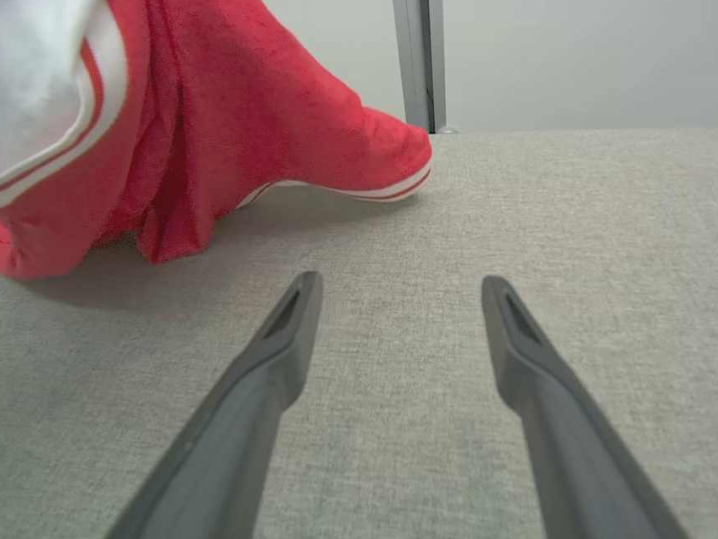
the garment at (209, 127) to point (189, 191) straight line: 40 mm.
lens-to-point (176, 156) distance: 215 mm.
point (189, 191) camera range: 227 mm.
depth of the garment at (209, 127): 204 mm.
